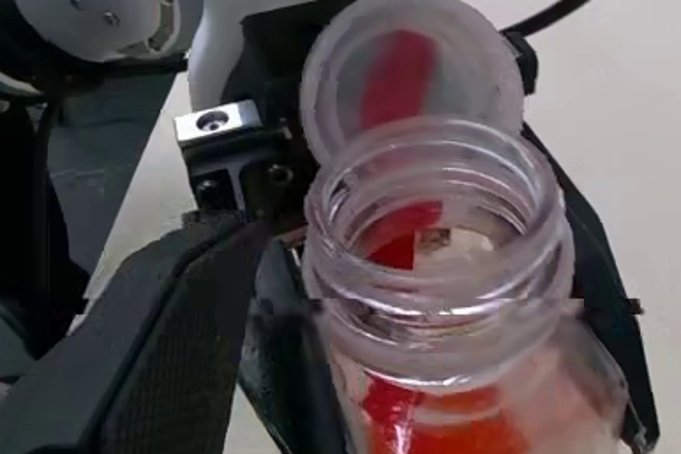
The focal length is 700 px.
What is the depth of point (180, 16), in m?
0.230
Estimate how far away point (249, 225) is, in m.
0.093
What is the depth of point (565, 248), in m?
0.101
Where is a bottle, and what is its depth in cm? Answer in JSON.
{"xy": [484, 403], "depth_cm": 10.1}
